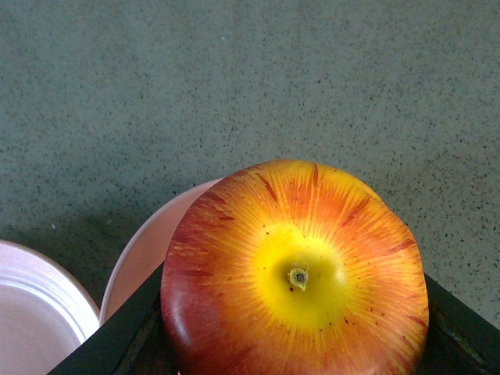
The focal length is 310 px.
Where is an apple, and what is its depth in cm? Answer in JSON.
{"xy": [294, 273], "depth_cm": 7.1}
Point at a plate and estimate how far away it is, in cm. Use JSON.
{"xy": [49, 314], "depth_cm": 17.1}
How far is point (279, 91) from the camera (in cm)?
26.8
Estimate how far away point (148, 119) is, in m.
0.249
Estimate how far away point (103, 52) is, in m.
0.279
